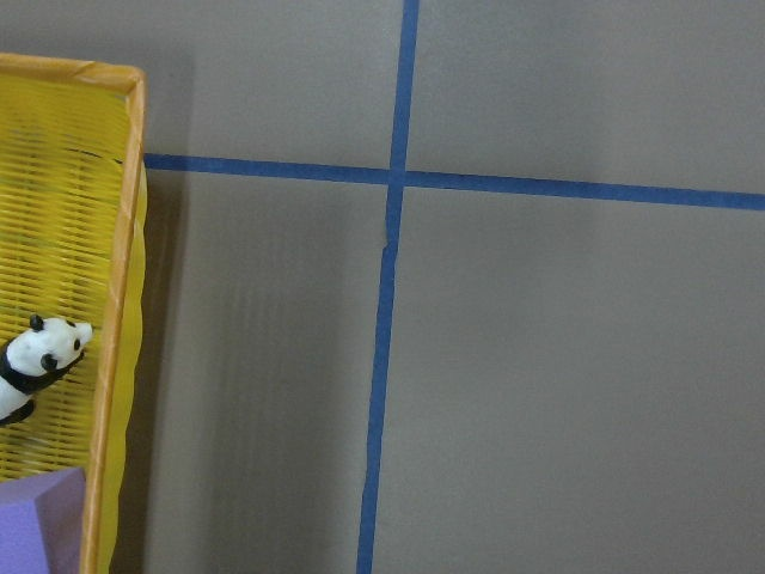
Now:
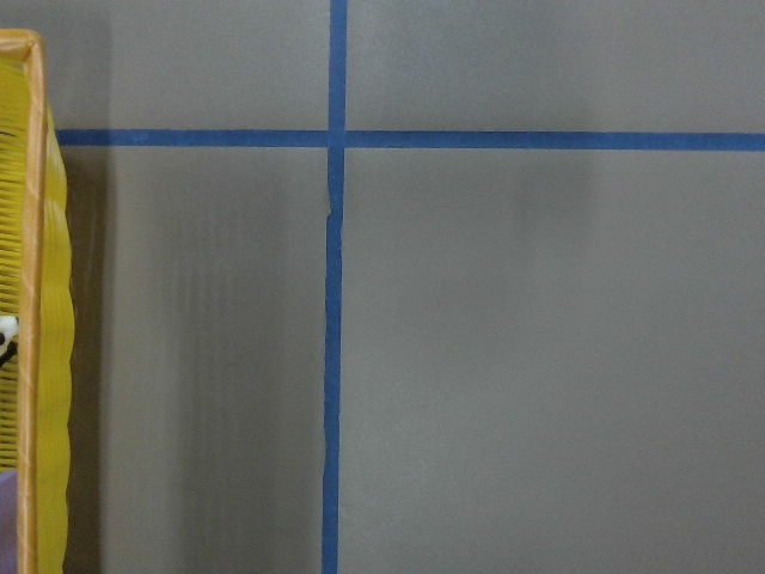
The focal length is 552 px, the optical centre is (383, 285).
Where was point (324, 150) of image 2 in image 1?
[384, 187]
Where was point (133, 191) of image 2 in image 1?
[204, 214]
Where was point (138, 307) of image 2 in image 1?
[200, 322]
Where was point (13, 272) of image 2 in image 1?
[92, 283]
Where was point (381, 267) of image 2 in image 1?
[431, 298]
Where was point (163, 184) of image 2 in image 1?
[232, 209]
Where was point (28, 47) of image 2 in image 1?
[133, 82]
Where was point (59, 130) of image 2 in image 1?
[144, 156]
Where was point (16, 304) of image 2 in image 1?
[92, 313]
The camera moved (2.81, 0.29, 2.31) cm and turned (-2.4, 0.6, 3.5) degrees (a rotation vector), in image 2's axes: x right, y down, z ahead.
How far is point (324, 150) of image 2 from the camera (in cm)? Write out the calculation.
Same point in image 1: (384, 187)
Lens distortion: small
Without the rotation = (384, 187) rotated by (2.4, -0.6, -3.5) degrees = (371, 163)
Parallax in x = 371 - 324 = 47 px
Pixels from centre = 371 - 383 = -12 px
Depth = (focal length * move right - pixels from centre * move ahead) / parallax = (552 * 2.81 - (-12) * 2.31) / 47 = (1551.12 - (-27.72)) / 47 = 1578.84 / 47 = 33.6 cm
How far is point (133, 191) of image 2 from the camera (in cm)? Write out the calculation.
Same point in image 1: (204, 214)
Lens distortion: small
Without the rotation = (204, 214) rotated by (2.4, -0.6, -3.5) degrees = (192, 201)
Parallax in x = 192 - 133 = 59 px
Pixels from centre = 192 - 383 = -191 px
Depth = (focal length * move right - pixels from centre * move ahead) / parallax = (552 * 2.81 - (-191) * 2.31) / 59 = (1551.12 - (-441.21)) / 59 = 1992.33 / 59 = 33.8 cm
